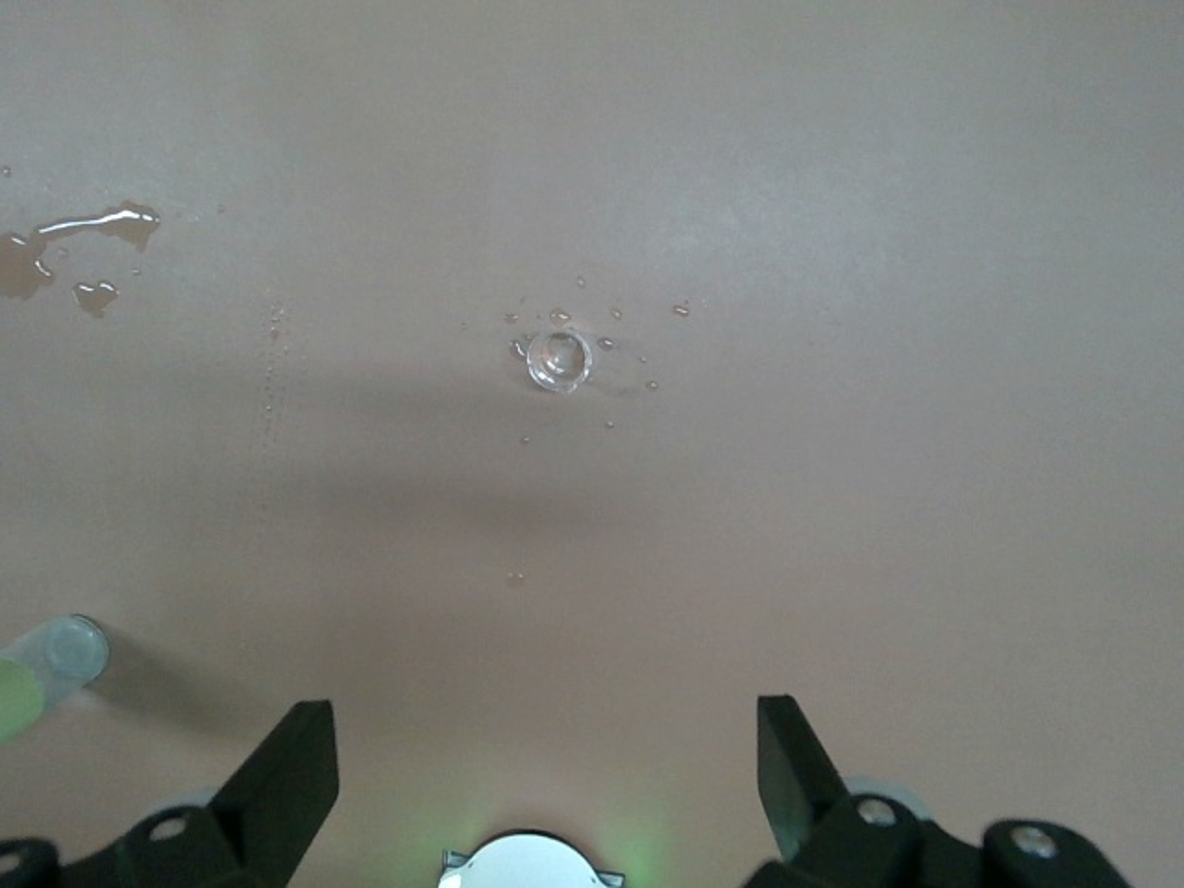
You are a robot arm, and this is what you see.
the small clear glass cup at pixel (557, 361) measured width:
6cm.
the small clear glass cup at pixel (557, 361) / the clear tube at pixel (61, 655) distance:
54cm.
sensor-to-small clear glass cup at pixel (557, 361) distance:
63cm.
